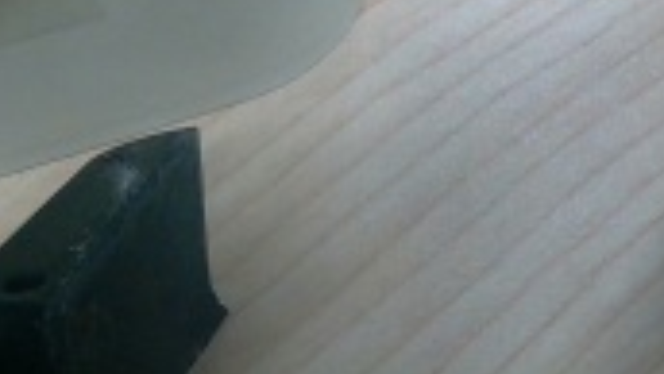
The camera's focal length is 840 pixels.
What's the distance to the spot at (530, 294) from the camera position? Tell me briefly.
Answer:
In this image, the depth of the spot at (530, 294) is roughly 10.2 centimeters.
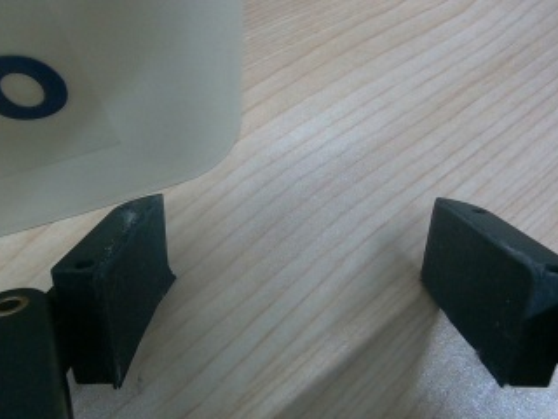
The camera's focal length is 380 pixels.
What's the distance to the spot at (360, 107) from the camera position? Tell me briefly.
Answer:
In this image, the depth of the spot at (360, 107) is roughly 13.2 centimeters.
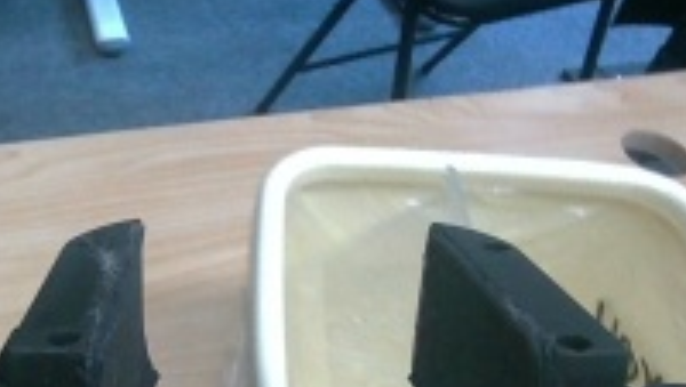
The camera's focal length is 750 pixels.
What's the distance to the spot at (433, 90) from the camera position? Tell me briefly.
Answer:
In this image, the depth of the spot at (433, 90) is roughly 162.2 centimeters.
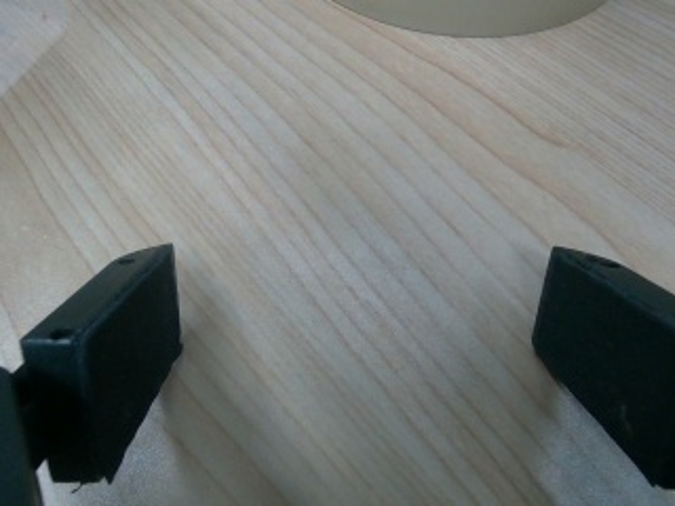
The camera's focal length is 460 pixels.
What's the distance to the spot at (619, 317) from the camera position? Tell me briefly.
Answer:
In this image, the depth of the spot at (619, 317) is roughly 7.0 centimeters.
